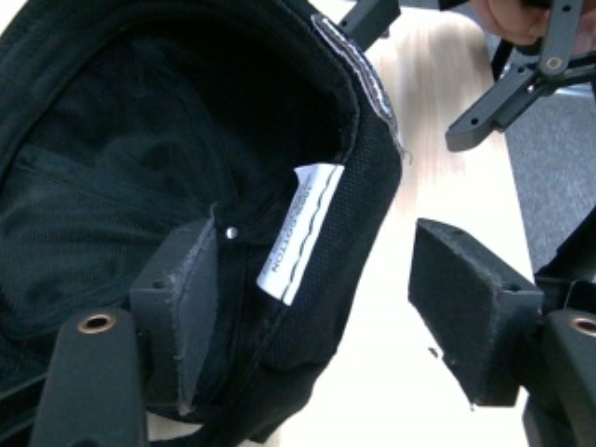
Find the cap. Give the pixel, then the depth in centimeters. 116,159, 19.5 centimeters
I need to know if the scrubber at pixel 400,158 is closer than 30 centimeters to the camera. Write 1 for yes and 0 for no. not in frame
